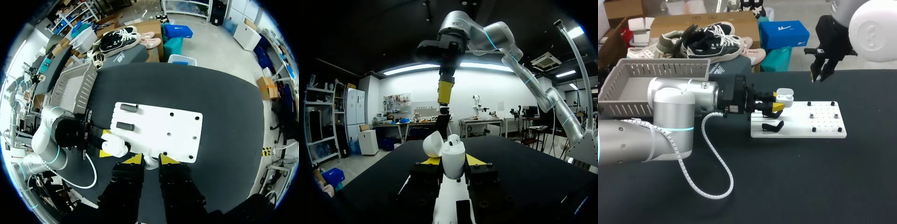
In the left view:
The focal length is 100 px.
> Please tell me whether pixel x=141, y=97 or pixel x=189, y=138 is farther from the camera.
pixel x=141, y=97
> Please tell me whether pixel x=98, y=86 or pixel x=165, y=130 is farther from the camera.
pixel x=98, y=86
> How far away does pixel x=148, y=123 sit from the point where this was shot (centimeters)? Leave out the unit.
30.7
